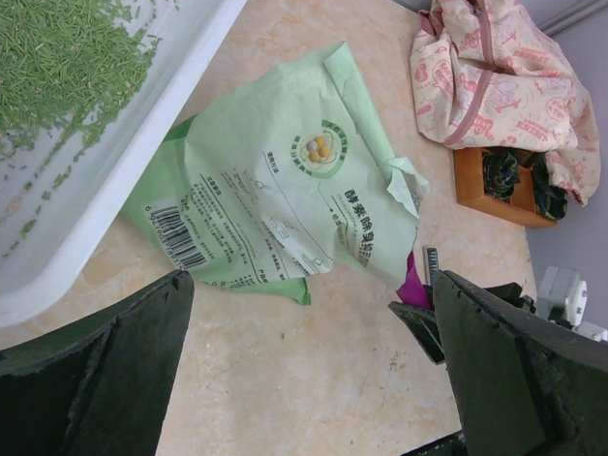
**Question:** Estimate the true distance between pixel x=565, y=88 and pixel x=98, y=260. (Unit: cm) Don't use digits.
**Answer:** seventy-two centimetres

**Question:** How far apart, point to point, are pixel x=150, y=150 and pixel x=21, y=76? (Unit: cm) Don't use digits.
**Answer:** nineteen centimetres

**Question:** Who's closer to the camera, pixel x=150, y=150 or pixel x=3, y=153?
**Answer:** pixel x=150, y=150

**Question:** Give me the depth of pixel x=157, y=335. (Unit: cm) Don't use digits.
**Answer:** twelve centimetres

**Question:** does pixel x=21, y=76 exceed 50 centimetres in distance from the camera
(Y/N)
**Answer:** N

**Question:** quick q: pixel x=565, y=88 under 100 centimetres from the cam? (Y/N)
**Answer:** Y

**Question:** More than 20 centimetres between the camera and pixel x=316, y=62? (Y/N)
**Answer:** Y

